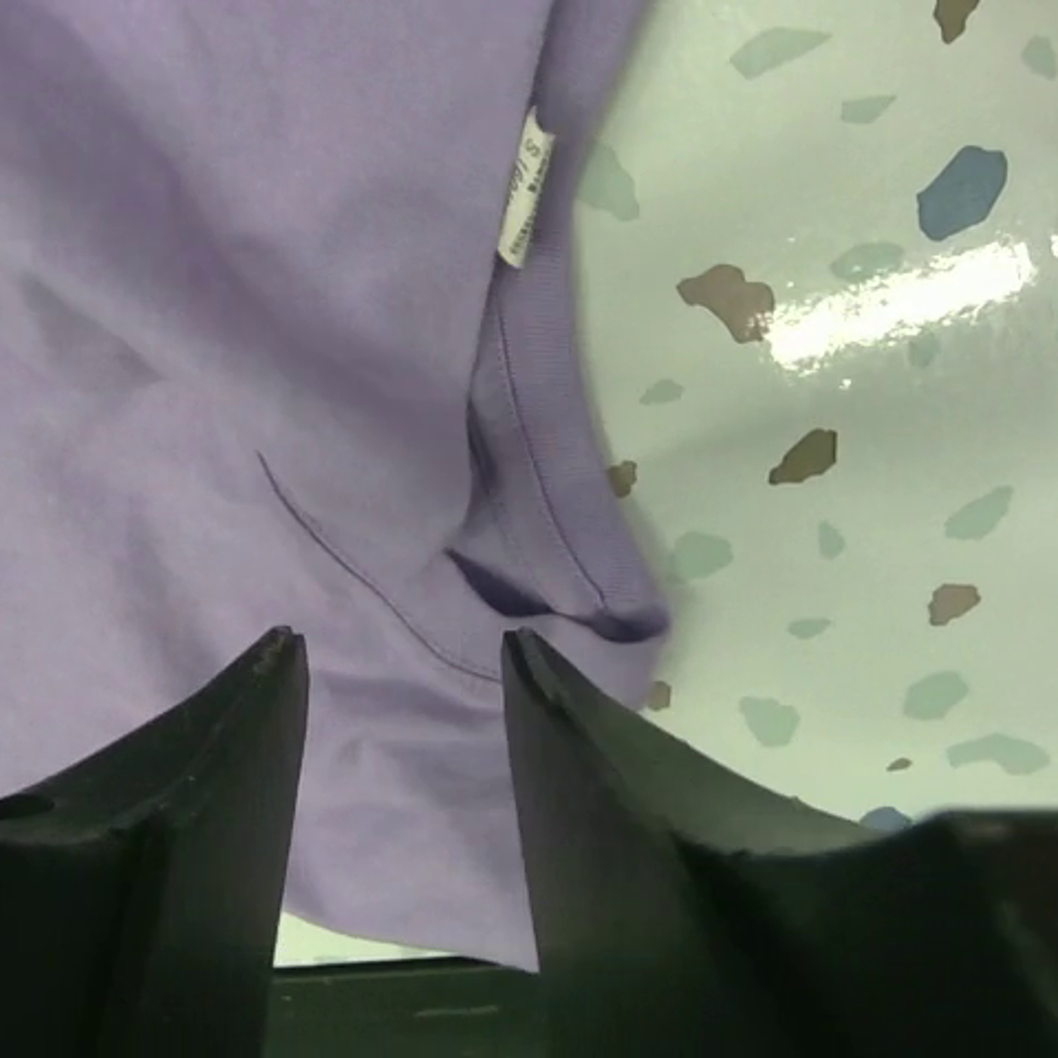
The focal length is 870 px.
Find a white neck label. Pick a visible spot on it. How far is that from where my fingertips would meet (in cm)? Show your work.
Where the fingertips would meet: pixel (401, 647), depth ≈ 14.9 cm
White neck label: pixel (525, 190), depth ≈ 16.5 cm
Ahead = object depth − fingertip depth = 16.5 − 14.9 = 1.6 cm
Right of the fingertips ≈ 2.4 cm
Down from the fingertips ≈ -8.5 cm
Total distance = √(ahead² + right² + down²) = √(1.6² + 2.4² + (-8.5)²) = 9.0 cm
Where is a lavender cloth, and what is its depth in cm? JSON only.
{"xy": [87, 331], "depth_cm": 19.7}
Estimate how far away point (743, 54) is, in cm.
14.9
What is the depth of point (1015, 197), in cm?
14.7
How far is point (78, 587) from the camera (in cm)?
23.8
